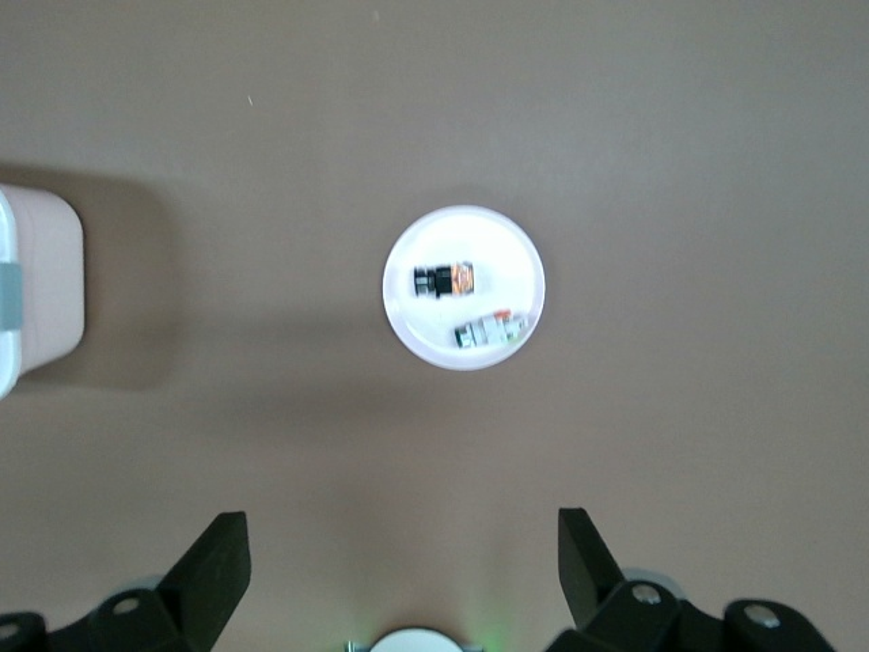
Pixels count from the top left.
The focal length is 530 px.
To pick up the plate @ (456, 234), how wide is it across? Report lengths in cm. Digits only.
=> 18.5
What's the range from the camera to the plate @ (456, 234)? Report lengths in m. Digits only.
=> 0.602
